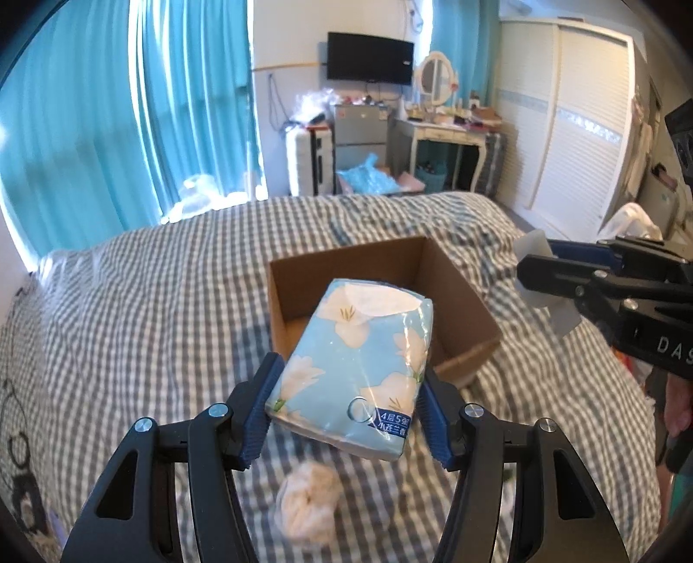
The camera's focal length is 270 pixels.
**How far back from the lens is the spot at pixel x=343, y=419? Answer in a sentence.**
In camera coordinates, the spot at pixel x=343, y=419 has a depth of 8.0 cm.

**does the camera sit more than 100 cm from the spot at pixel x=322, y=129**
yes

**The spot at pixel x=468, y=246 — depth? Answer in a sentence.**
From the look of it, the spot at pixel x=468, y=246 is 46.9 cm from the camera.

**Compute the norm of the vector from the spot at pixel x=343, y=419 to the spot at pixel x=166, y=256. Answer in a sentence.**
From the spot at pixel x=343, y=419 to the spot at pixel x=166, y=256 it is 53.2 cm.

**the depth at the spot at pixel x=166, y=256? Answer in a sentence.**
The picture puts the spot at pixel x=166, y=256 at a depth of 45.5 cm.

